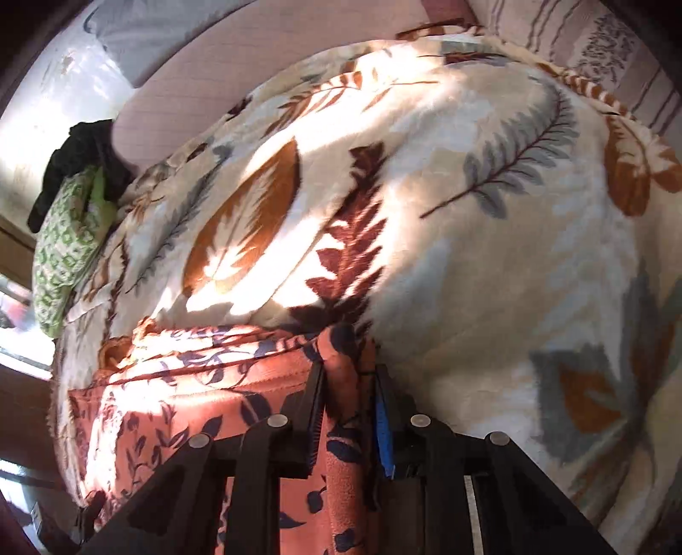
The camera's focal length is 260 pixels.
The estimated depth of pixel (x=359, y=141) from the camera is 7.5 in.
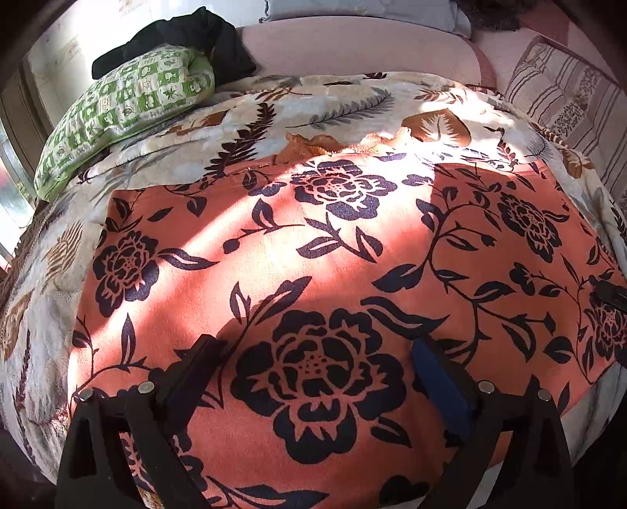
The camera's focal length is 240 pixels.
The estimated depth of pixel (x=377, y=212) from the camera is 5.9 in.
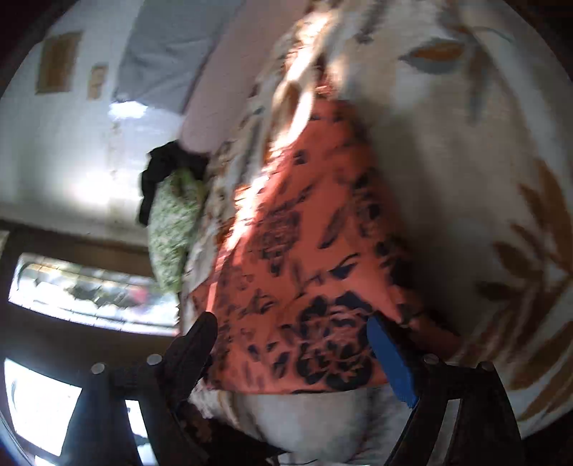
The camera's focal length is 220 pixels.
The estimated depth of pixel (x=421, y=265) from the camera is 4.3 in.
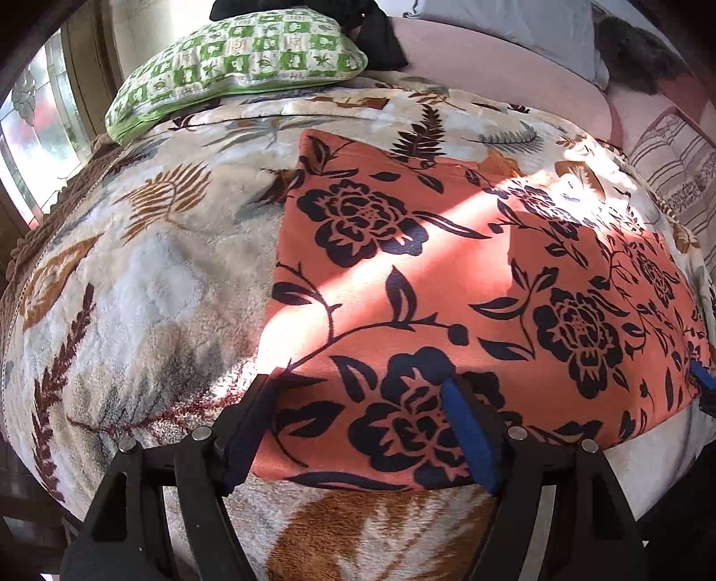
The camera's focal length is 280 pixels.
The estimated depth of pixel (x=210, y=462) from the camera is 2.4 in.
